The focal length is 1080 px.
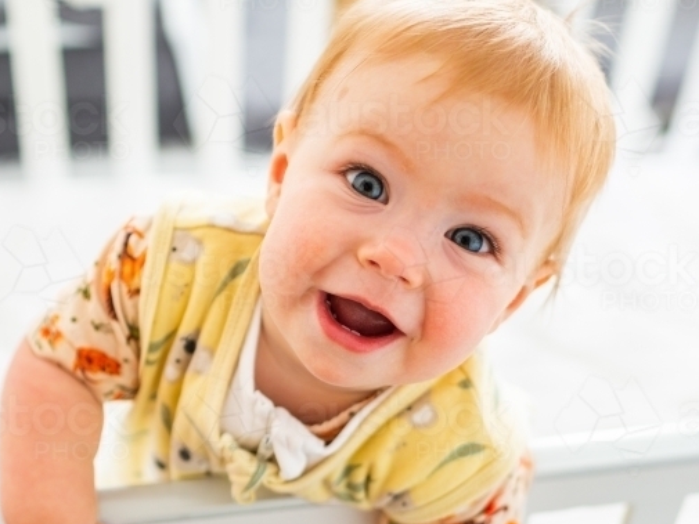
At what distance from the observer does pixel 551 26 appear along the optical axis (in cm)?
53

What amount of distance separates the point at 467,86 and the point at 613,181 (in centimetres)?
104

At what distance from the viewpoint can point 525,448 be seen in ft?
2.01

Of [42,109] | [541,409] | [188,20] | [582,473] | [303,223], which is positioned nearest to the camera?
[303,223]

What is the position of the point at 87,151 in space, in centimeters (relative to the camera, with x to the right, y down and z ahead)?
(-44, -19, 183)

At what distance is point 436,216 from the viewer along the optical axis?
51 cm

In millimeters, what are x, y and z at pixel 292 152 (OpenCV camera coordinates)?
(-29, -56, 563)

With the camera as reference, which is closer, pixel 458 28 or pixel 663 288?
pixel 458 28

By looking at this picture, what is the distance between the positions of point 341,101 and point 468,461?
21 cm

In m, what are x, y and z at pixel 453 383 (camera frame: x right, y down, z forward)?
(0.06, 0.07, 0.62)

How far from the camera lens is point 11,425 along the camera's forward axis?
1.98 ft

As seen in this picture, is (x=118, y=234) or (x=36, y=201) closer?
(x=118, y=234)

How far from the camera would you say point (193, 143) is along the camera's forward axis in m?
1.99

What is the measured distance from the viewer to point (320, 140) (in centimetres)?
53

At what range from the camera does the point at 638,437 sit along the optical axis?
0.61m

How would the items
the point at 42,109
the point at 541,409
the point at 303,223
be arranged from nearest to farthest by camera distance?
the point at 303,223, the point at 541,409, the point at 42,109

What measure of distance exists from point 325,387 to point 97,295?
0.14 meters

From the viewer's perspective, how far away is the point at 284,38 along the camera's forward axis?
196cm

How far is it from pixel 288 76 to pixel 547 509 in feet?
3.09

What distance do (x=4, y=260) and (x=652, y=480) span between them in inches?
35.4

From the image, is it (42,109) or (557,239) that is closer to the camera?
(557,239)

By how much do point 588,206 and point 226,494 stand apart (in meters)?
0.25

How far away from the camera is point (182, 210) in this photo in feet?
2.06
